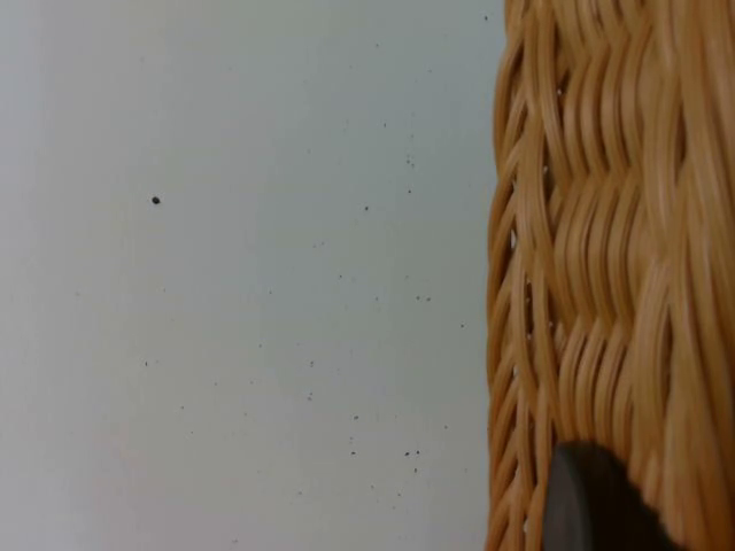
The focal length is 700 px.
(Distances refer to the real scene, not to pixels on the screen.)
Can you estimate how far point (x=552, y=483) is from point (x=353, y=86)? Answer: 18.7 cm.
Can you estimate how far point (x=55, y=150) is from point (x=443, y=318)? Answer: 14.3 cm.
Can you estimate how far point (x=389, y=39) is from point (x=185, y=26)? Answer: 7.5 cm.
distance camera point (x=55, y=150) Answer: 21.6 cm.
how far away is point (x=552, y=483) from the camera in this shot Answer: 10.5 cm.
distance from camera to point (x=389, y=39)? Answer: 26.5 cm.
